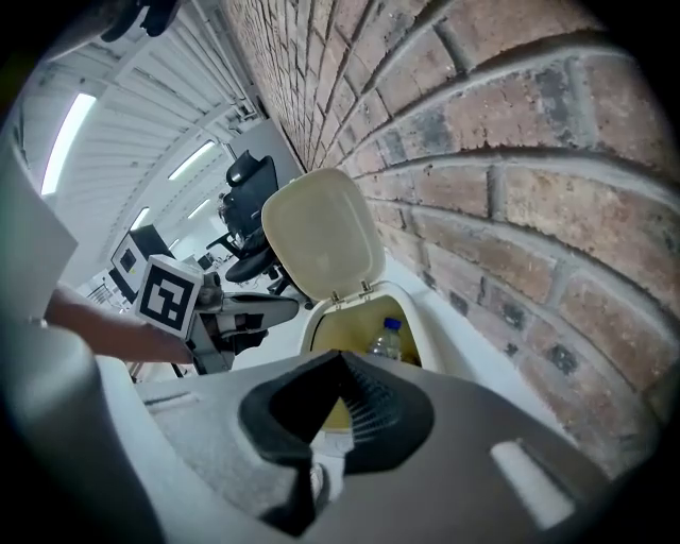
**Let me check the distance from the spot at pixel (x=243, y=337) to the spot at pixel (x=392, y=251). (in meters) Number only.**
0.394

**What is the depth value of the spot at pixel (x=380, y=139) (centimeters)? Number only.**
19.6

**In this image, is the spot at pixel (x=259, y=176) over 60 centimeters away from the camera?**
Yes.

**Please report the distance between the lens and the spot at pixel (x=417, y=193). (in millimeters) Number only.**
201

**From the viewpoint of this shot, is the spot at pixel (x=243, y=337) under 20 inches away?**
Yes.

